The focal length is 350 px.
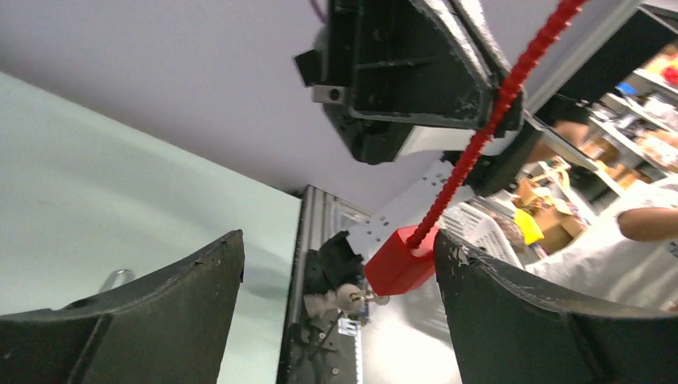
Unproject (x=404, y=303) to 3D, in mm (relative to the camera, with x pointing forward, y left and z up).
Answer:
(738, -134, -239)

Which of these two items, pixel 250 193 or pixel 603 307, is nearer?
pixel 603 307

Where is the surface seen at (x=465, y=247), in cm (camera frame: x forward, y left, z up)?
(11.4, -4.1, -1.8)

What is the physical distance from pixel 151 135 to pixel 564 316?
33.45 inches

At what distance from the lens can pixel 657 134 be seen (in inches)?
130.01

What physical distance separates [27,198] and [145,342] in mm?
579

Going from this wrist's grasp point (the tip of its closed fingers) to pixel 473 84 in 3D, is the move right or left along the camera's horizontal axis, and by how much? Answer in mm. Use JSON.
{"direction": "right", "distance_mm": 45}

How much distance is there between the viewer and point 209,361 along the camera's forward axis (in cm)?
10.8

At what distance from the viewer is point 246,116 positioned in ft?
2.415

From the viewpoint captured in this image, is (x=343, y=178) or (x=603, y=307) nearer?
(x=603, y=307)

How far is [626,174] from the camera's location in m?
3.544

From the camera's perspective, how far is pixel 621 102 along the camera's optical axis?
3.765m

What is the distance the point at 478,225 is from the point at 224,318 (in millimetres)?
1047

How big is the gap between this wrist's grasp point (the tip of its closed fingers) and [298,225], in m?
0.623

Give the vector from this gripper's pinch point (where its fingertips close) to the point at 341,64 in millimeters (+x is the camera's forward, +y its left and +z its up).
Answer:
(31, -2, 86)

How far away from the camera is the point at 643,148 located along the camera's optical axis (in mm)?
3359

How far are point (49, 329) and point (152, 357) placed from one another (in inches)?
1.24

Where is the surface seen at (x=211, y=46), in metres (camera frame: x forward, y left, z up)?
(0.649, 0.247, 0.278)

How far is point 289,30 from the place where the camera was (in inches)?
24.90

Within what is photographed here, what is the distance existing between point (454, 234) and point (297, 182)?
1.750ft

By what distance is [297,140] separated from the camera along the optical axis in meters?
0.771

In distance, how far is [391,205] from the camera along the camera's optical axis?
1.720 feet

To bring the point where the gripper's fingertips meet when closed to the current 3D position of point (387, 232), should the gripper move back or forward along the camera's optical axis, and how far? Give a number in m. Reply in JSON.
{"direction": "forward", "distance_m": 0.360}

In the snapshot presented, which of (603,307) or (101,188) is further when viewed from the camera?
(101,188)

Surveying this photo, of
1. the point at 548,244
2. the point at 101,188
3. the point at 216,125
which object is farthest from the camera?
the point at 548,244

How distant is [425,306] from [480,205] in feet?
2.171

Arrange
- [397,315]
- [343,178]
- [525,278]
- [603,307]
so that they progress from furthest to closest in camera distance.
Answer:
[343,178] → [397,315] → [525,278] → [603,307]
